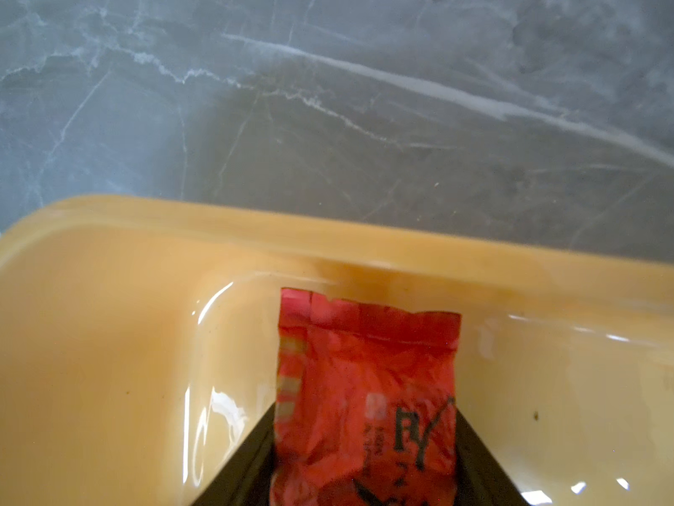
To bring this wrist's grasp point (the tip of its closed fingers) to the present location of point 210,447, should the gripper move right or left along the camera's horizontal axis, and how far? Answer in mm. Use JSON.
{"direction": "left", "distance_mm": 61}

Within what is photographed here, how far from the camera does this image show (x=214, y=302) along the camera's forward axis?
0.404 feet

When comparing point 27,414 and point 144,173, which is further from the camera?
point 144,173

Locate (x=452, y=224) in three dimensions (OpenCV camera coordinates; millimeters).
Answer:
(42, -9, 99)

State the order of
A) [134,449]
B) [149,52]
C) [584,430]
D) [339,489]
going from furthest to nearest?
[149,52] → [134,449] → [584,430] → [339,489]

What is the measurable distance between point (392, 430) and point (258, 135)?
0.372 feet

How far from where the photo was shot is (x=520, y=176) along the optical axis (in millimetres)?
93

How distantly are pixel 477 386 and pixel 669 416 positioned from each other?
0.183 ft

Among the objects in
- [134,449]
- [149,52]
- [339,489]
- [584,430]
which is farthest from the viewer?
[149,52]

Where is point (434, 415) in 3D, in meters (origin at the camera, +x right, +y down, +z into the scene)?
(0.023, 0.035, 0.064)

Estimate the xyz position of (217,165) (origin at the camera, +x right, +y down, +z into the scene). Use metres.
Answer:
(-0.052, -0.036, 0.131)

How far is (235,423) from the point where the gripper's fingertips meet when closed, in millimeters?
58

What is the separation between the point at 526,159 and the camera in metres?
0.093

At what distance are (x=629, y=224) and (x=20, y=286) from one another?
169mm

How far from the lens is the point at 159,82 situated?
0.459ft

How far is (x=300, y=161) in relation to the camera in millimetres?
118

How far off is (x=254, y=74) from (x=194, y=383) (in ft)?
0.413

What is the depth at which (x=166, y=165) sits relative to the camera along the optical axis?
139 millimetres

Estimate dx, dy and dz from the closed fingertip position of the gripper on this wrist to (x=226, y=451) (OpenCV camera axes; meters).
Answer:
(-0.054, 0.026, 0.027)

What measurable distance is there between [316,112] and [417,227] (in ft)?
0.196

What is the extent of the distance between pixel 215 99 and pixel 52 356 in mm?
104

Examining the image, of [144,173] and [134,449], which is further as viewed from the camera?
[144,173]

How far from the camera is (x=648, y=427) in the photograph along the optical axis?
80 mm

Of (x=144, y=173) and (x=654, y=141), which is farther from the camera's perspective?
(x=144, y=173)

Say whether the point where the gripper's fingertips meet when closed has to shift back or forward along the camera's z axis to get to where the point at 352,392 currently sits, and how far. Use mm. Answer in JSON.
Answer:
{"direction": "back", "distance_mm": 28}

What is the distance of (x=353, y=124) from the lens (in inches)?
4.38

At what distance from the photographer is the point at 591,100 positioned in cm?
8.8
